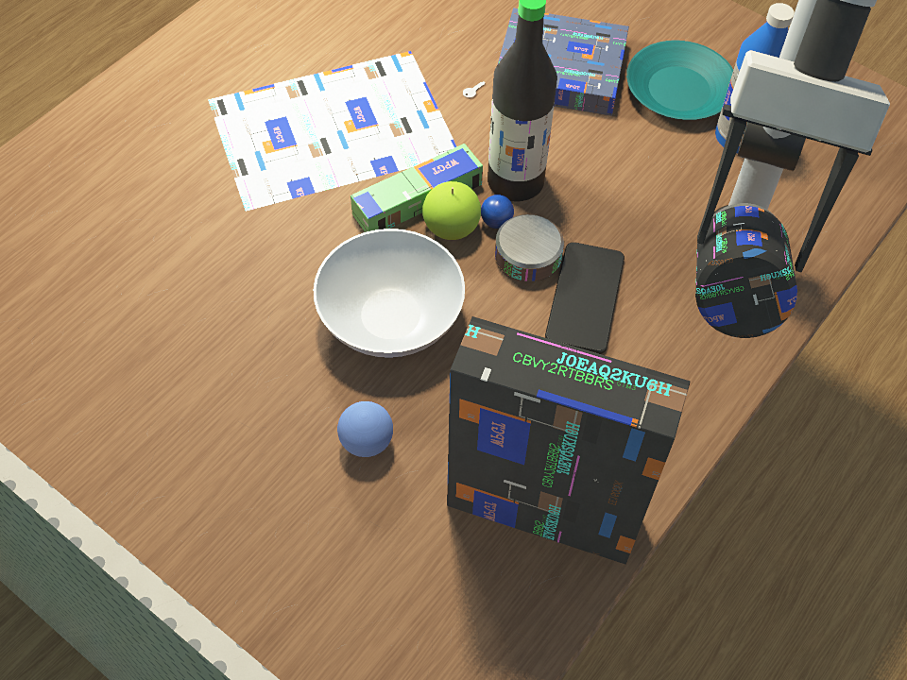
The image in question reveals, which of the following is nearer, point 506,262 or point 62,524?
point 62,524

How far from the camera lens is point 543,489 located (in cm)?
112.6

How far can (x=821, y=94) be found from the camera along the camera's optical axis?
925 millimetres

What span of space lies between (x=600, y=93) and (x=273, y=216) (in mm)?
475

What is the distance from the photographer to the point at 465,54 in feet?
5.319

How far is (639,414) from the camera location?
0.974 meters

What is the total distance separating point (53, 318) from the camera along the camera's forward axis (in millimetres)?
1366

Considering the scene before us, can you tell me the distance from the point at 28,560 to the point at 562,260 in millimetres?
711

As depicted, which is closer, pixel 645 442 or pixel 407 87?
pixel 645 442

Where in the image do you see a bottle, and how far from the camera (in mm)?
[521, 110], 1333 mm

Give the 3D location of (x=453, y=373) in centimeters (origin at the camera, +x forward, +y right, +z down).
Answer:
(99.8, 0.0, 3.0)

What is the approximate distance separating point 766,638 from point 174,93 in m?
1.319

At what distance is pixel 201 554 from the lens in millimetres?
1206

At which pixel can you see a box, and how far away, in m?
(413, 189), 1.432 m

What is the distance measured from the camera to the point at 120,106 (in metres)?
1.556

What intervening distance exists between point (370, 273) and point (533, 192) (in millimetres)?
247

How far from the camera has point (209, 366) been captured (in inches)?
52.45

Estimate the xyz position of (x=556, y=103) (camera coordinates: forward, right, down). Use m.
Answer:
(1.562, 0.144, -0.329)

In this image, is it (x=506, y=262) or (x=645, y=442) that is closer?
(x=645, y=442)
